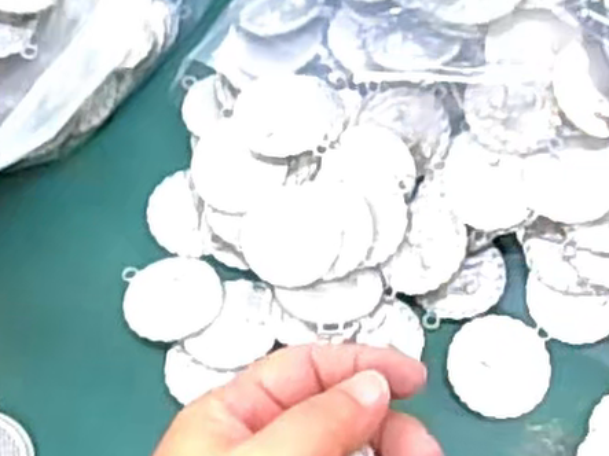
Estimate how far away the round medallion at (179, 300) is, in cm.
36.9
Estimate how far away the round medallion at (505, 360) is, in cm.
35.6
